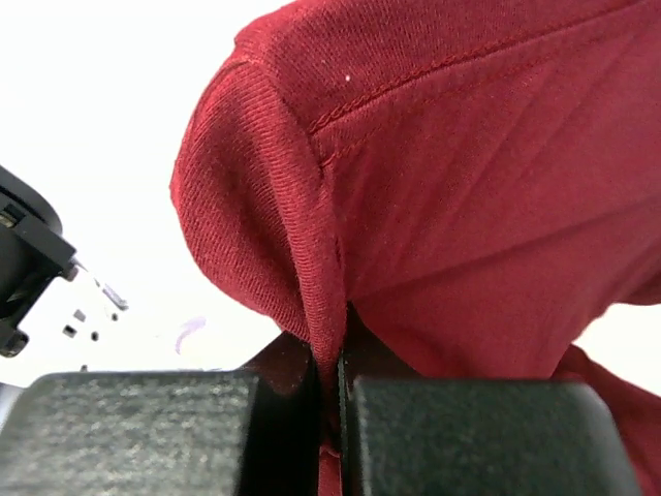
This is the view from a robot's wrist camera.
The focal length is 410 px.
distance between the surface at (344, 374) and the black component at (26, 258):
20.5 cm
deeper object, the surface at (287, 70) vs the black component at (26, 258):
The black component at (26, 258)
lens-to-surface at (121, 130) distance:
47.0 cm
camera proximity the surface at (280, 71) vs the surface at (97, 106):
The surface at (280, 71)
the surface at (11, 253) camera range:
19.6 cm
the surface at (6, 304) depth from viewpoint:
19.5 cm
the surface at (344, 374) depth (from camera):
7.7 cm
